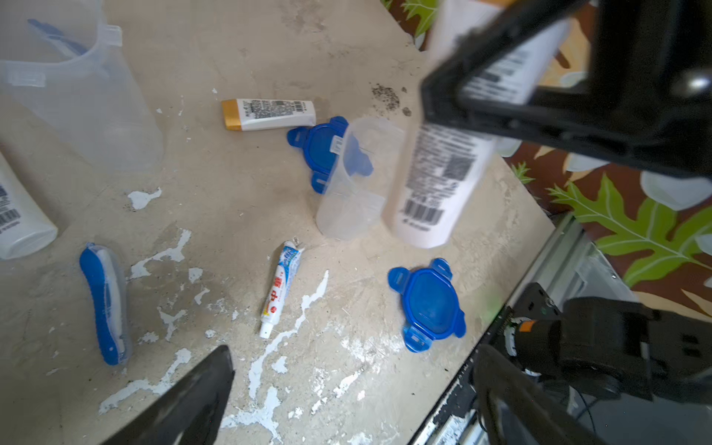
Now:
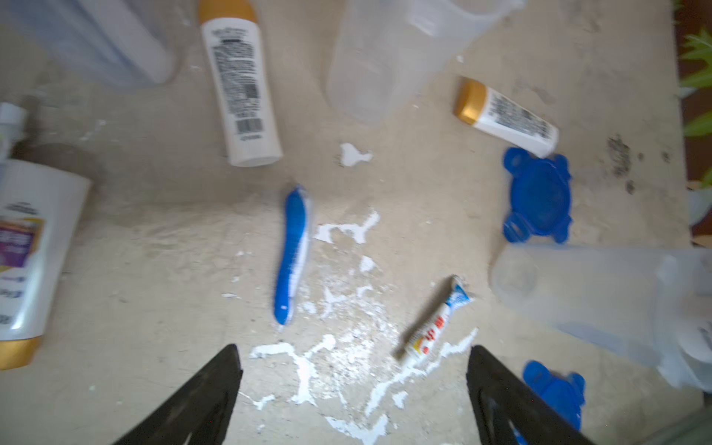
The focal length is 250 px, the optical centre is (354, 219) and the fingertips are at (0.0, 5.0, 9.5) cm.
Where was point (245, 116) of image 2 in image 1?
out of view
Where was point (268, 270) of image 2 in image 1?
[90, 328]
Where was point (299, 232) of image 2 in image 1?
[101, 280]
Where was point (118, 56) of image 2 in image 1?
out of view
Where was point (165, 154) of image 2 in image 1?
out of view
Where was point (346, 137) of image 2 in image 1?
[130, 187]
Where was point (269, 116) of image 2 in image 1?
[28, 203]
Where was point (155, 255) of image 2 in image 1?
out of view
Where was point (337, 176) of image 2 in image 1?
[133, 220]
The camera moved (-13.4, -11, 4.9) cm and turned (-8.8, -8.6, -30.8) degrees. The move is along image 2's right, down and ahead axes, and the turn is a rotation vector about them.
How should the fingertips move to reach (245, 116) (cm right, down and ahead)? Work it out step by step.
Same point in image 1: out of view, so can't triangulate
Depth by eye ~ 18.5 cm
Right of the camera ~ -8.1 cm
Down from the camera ~ -7.1 cm
Offset = (right, down, depth) - fingertips = (-8.1, -7.1, 18.5) - (0.0, 5.0, 9.5) = (-8.1, -12.1, 9.0) cm
Between the fingers? no
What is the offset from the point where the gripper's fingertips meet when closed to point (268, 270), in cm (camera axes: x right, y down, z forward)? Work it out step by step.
Same point in image 1: (90, 328)
Lens distortion: small
Corrected for the turn = (90, 328) rotated by (8.8, 8.6, 30.8) degrees = (154, 158)
Disparity in x = 154 - 268 = -114 px
Pixels from centre = 154 - 354 = -200 px
Depth = (focal length * move right - pixels from centre * move ahead) / disparity = (250 * (-13.4) - (-200) * 4.9) / (-114) = (-3350 - (-980)) / (-114) = -2370 / (-114) = 20.8 cm
Right of the camera ~ -7.1 cm
Down from the camera ~ 3.9 cm
Offset = (right, down, depth) - fingertips = (-7.1, 3.9, 20.8) - (0.0, 5.0, 9.5) = (-7.1, -1.1, 11.3) cm
Between the fingers? no
